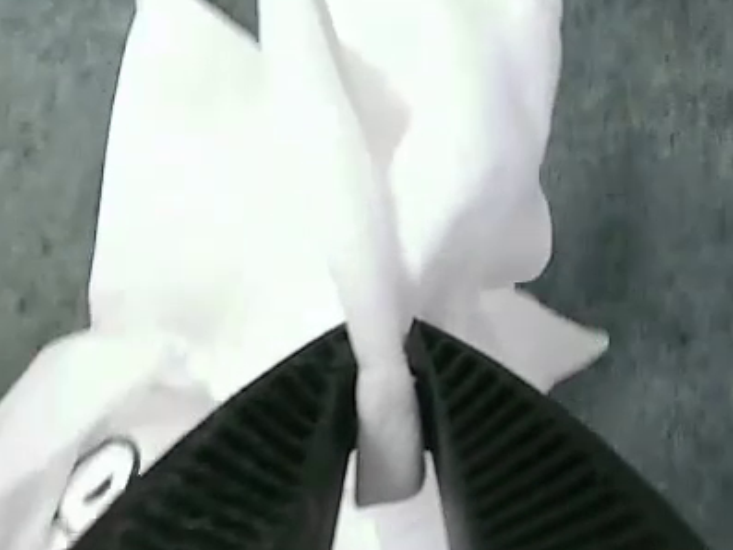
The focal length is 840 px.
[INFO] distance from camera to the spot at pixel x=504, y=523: 92 mm
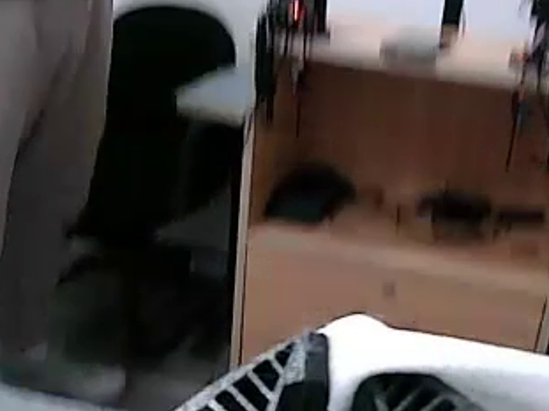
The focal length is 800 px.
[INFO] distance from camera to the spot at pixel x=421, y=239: 1149 mm
